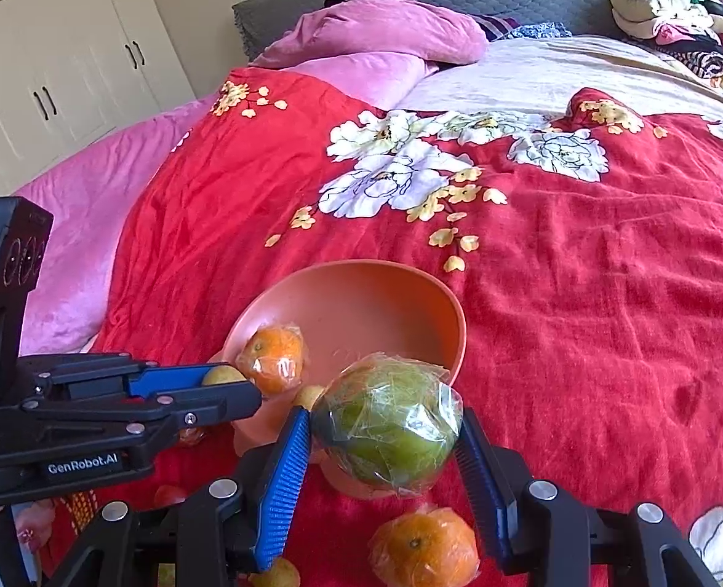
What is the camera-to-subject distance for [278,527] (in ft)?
0.247

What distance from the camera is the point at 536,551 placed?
0.056 m

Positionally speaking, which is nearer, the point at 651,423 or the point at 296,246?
the point at 651,423

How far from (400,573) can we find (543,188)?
0.965 feet

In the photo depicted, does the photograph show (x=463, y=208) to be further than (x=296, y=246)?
No

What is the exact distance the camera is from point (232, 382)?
166mm

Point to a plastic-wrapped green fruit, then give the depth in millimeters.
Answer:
[387,426], 93 millimeters

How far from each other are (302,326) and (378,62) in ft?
2.091

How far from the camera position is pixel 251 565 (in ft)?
0.195

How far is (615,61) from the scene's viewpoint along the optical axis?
67.0 centimetres

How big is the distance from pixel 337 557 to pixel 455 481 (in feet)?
0.216

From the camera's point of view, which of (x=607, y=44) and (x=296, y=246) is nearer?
(x=296, y=246)

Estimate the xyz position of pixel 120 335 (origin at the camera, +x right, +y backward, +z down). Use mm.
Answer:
(-270, -357, 42)

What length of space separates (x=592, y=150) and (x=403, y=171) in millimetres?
201

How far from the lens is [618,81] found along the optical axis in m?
0.559

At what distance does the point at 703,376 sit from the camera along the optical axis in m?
0.131

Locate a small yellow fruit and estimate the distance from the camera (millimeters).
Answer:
(275, 578), 130 millimeters

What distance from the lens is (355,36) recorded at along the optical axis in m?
0.733

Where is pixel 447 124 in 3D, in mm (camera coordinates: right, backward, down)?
(114, -468, -232)
